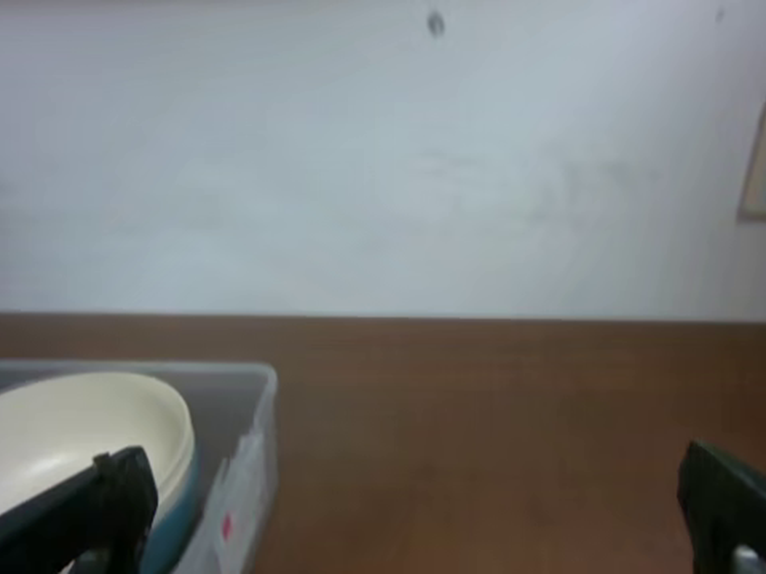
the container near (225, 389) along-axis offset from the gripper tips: 9.4 in
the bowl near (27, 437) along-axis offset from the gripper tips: 8.2 in
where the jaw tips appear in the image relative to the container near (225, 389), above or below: below
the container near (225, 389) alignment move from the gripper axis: 5.2 in left, 6.1 in down
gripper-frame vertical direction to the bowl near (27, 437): down
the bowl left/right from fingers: 10.4 in left
